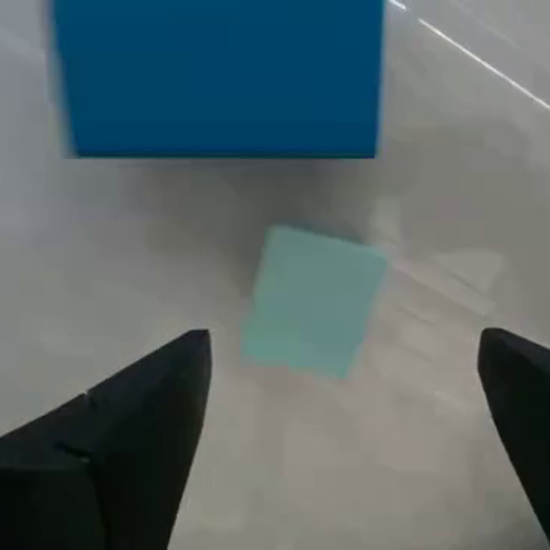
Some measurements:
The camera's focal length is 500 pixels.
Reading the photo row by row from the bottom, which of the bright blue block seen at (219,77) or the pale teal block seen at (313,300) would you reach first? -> The pale teal block.
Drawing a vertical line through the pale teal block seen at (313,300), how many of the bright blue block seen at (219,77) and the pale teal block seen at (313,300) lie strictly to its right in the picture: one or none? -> None.
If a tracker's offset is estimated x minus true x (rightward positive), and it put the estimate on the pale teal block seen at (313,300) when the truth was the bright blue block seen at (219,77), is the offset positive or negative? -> Positive.
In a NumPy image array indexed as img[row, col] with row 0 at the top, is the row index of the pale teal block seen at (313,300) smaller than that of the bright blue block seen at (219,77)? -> No.
